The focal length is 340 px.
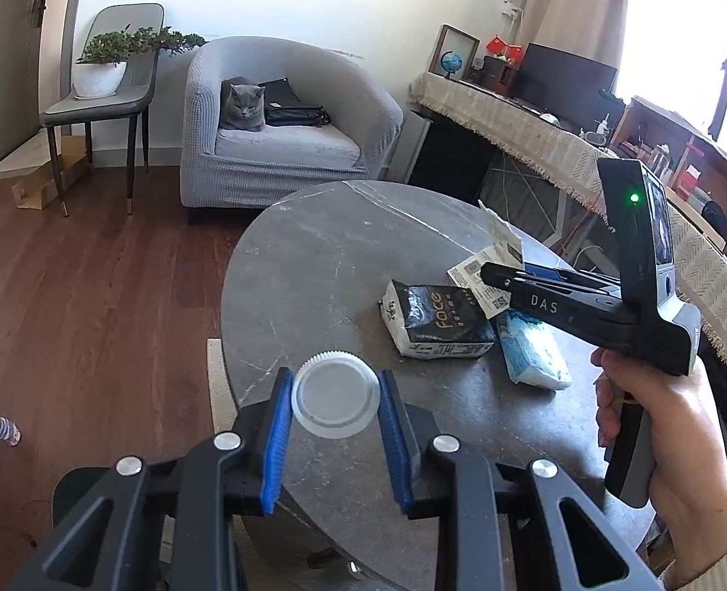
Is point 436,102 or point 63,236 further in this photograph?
point 436,102

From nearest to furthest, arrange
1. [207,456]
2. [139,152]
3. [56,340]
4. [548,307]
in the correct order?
1. [207,456]
2. [548,307]
3. [56,340]
4. [139,152]

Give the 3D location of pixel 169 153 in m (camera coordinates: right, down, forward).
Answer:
(-0.924, -0.692, 1.321)

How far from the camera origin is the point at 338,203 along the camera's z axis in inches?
13.63

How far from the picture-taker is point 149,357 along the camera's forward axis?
673 millimetres

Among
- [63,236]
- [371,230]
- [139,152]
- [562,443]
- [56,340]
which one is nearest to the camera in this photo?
[562,443]

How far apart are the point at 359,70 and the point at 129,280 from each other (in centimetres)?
112.9

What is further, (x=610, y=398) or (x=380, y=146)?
(x=380, y=146)

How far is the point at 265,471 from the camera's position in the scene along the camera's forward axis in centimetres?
7.0

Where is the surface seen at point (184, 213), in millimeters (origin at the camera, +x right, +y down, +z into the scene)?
(-677, -314, 1122)

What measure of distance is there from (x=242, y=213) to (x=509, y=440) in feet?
4.12

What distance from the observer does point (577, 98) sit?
1094 mm

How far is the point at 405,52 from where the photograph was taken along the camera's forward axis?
4.500ft

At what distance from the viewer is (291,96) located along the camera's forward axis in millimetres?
1172

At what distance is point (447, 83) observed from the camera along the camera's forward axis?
1326mm

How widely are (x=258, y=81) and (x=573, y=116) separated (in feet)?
4.56

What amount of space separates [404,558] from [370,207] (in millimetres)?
325

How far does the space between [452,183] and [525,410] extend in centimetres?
165.8

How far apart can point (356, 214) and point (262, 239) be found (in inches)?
4.54

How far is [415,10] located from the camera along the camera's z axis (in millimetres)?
1207

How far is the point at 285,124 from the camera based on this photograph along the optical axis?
1057 millimetres

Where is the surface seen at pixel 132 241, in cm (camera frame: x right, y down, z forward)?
(-77.4, -18.3, 93.0)

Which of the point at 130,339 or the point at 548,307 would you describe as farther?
the point at 130,339
